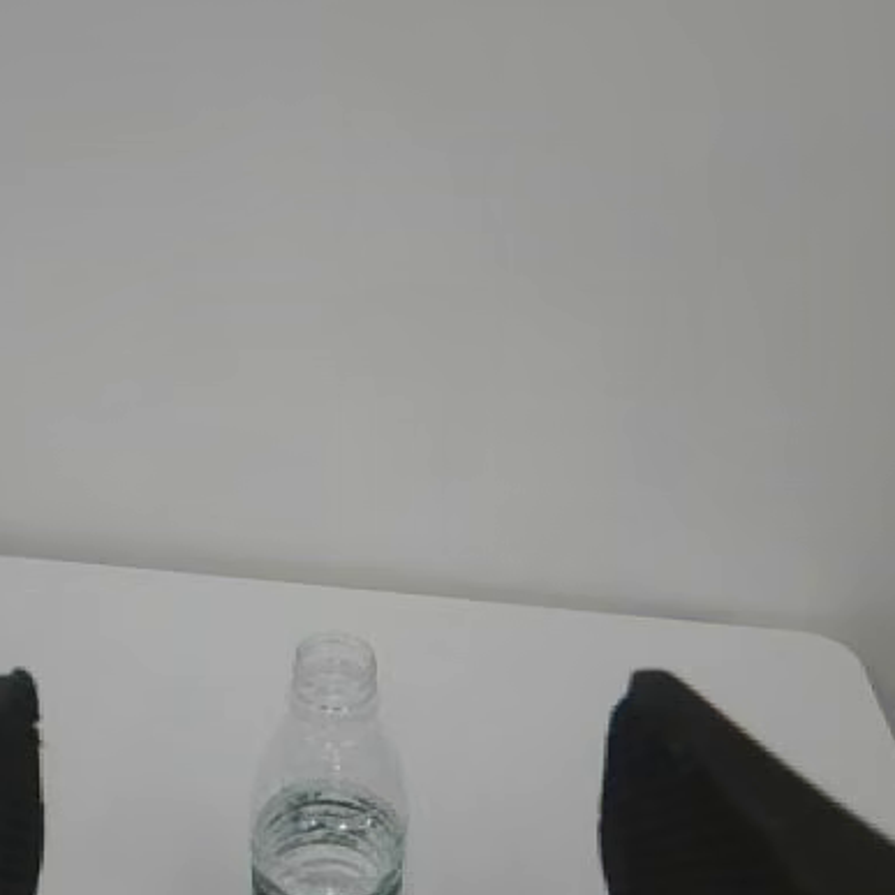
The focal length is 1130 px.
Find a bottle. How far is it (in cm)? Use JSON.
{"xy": [329, 854], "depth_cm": 41.5}
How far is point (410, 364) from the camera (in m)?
0.672
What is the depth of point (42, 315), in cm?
69.1
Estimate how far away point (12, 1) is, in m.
0.602
